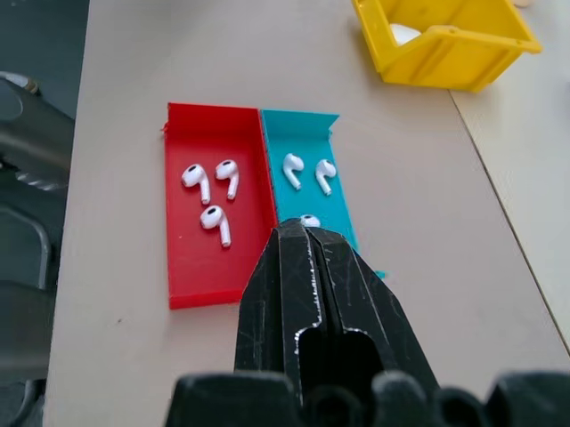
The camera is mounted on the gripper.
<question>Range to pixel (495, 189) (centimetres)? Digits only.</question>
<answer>36.0</answer>
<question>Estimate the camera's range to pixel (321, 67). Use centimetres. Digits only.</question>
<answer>37.6</answer>
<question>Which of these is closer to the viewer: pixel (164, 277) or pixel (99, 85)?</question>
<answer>pixel (164, 277)</answer>
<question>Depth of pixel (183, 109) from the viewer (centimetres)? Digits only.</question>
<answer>26.9</answer>
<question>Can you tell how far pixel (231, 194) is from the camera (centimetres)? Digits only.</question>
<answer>27.2</answer>
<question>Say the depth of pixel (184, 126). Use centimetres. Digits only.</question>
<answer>28.4</answer>
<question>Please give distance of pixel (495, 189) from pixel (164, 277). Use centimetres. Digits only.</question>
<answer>33.1</answer>
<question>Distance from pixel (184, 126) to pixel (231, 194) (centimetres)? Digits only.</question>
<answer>6.9</answer>
